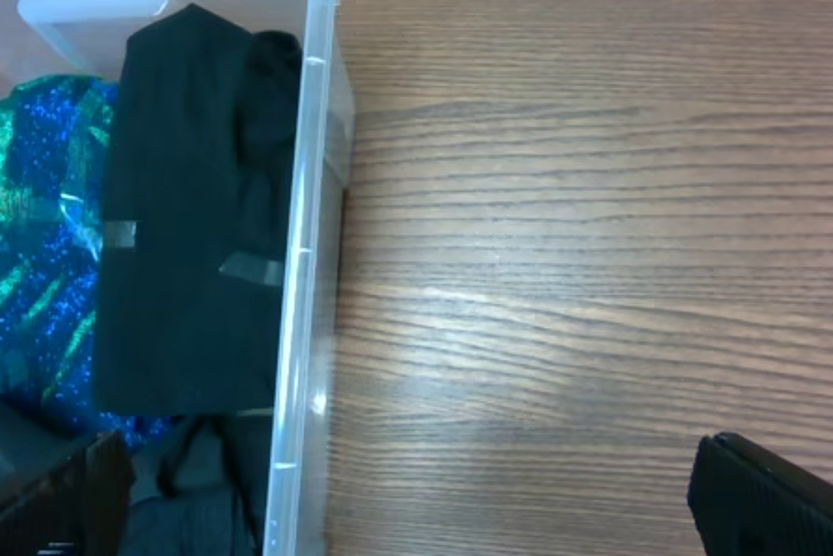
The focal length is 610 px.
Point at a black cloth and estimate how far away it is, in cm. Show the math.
Pixel: (202, 139)
Opposite edges: (178, 412), (211, 14)
Apparent size = sqrt((211 - 178)^2 + (412 - 14)^2) = 399 px
Physical size ≈ 20.3 cm
Depth = focal length * physical size / apparent size = 610 * 20.3 / 399 = 31.0 cm
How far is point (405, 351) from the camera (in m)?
0.360
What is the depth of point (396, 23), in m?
0.404
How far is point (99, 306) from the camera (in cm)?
29.3
